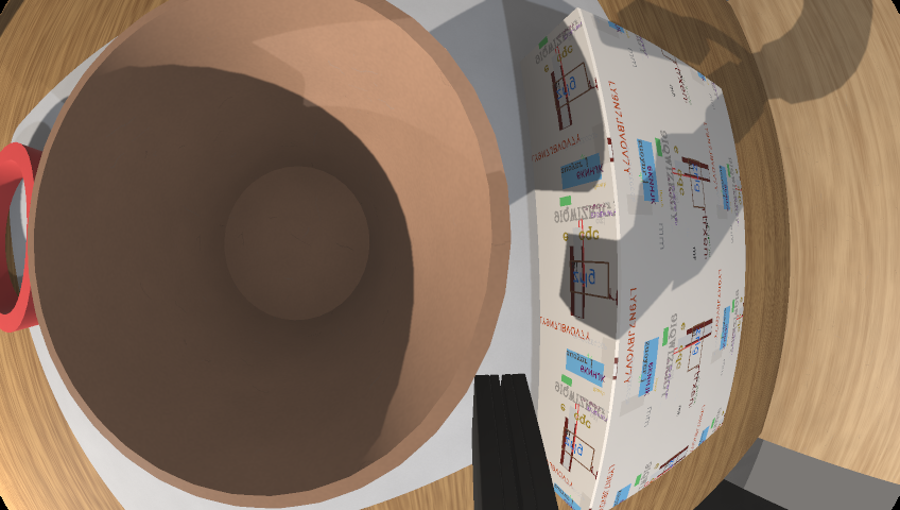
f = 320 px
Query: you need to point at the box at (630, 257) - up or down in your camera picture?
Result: Up
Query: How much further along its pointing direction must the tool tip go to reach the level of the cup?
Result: 1.5 inches
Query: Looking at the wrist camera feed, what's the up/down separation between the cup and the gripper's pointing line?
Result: Up: 1.3 inches
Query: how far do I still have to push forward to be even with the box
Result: 1.2 inches
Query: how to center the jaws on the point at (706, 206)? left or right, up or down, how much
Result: Right: 4.0 inches; up: 1.9 inches
